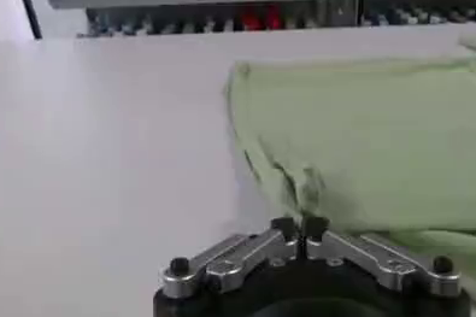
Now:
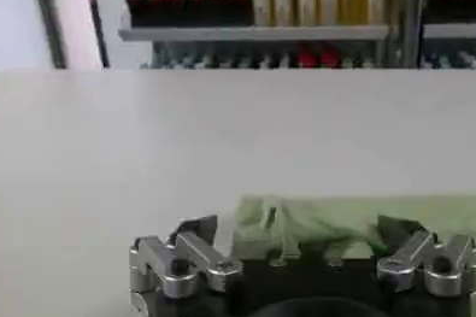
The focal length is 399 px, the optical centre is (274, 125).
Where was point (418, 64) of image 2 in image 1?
[359, 22]
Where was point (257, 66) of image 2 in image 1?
[201, 31]
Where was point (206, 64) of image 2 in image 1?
[147, 31]
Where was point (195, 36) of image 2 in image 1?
[133, 1]
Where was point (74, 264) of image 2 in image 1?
[75, 231]
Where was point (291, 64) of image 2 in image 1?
[235, 27]
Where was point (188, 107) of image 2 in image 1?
[151, 76]
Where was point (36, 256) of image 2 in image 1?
[35, 228]
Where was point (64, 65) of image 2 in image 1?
out of view
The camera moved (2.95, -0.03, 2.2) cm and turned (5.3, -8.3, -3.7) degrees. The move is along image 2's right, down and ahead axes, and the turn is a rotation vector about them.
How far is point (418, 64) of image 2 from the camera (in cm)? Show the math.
Match in image 1: (359, 22)
Lens distortion: small
Without the rotation = (359, 22) rotated by (-5.3, 8.3, 3.7) degrees = (425, 65)
Parallax in x = 425 - 418 = 7 px, too small to triangulate
Depth ≈ 123.6 cm
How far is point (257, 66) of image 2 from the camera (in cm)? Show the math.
Match in image 1: (201, 31)
Lens distortion: small
Without the rotation = (201, 31) rotated by (-5.3, 8.3, 3.7) degrees = (265, 68)
Parallax in x = 265 - 257 = 8 px, too small to triangulate
Depth ≈ 143.1 cm
